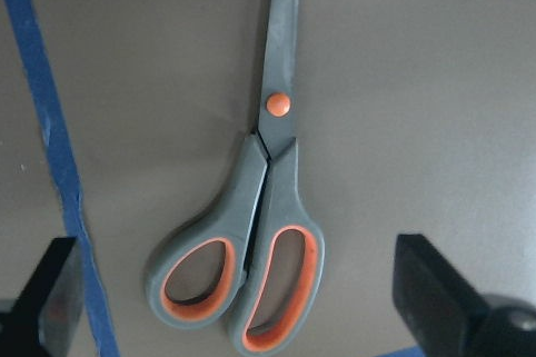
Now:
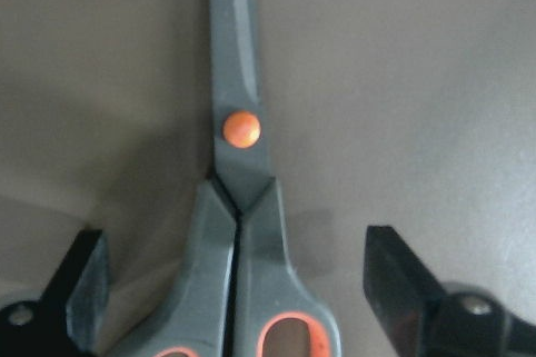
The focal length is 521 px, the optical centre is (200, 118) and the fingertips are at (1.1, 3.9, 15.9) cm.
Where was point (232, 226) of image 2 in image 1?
[264, 166]
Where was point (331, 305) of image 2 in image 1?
[322, 225]
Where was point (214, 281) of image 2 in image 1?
[248, 199]
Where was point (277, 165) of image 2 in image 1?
[299, 130]
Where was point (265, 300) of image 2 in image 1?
[279, 215]
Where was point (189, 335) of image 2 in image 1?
[228, 231]
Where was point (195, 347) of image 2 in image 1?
[231, 239]
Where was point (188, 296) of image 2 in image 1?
[230, 206]
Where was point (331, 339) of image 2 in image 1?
[319, 247]
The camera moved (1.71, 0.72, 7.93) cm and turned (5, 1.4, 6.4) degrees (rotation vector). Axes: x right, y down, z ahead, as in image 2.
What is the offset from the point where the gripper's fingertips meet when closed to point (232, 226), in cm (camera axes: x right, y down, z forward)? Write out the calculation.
In image 1: (264, 166)
Lens distortion: small
With the camera's turn undone = (264, 166) rotated by (-5, -1.4, -6.4) degrees = (259, 205)
Shift in x = 259 − 232 = 27 px
Pixels from centre = 259 − 200 = 59 px
Depth = (focal length × move right − pixels from centre × move ahead) / shift = (521 × 1.71 − 59 × 7.93) / 27 = (890.91 − 467.87) / 27 = 423.04 / 27 = 15.7 cm
Right of the camera = (x − centre x) × depth / focal length = (232 − 200) × 15.7 / 521 = 1.0 cm
Down from the camera = (y − centre y) × depth / focal length = (226 − 118) × 15.7 / 521 = 3.3 cm
From the fingertips = (right, down, depth) − fingertips = (1.0, 3.3, 15.7) − (1.1, 3.9, 15.9) = (-0.1, -0.6, -0.2) cm
Between the fingers? yes
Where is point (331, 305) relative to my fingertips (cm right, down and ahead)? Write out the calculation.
In image 1: (322, 225)
Lens distortion: small
With the camera's turn undone = (322, 225) rotated by (-5, -1.4, -6.4) degrees = (325, 259)
Shift in y = 259 − 305 = -46 px
Pixels from centre = 259 − 118 = 141 px
Depth = (focal length × move down − pixels from centre × move ahead) / shift = (521 × 0.72 − 141 × 7.93) / (-46) = (375.12 − 1118.13) / (-46) = -743.01 / (-46) = 16.2 cm
Right of the camera = (x − centre x) × depth / focal length = (331 − 200) × 16.2 / 521 = 4.1 cm
Down from the camera = (y − centre y) × depth / focal length = (305 − 118) × 16.2 / 521 = 5.8 cm
From the fingertips = (right, down, depth) − fingertips = (4.1, 5.8, 16.2) − (1.1, 3.9, 15.9) = (3.0, 1.9, 0.3) cm
Between the fingers? no
